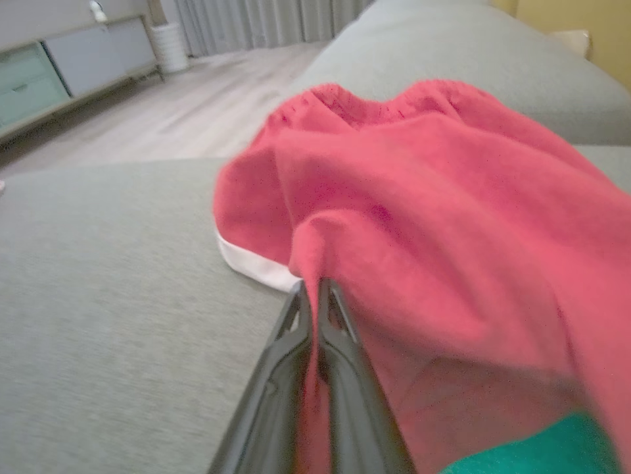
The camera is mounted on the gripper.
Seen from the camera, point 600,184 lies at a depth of 127 mm.
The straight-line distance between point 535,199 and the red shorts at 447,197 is 54 mm.
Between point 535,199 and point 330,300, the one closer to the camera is point 330,300.
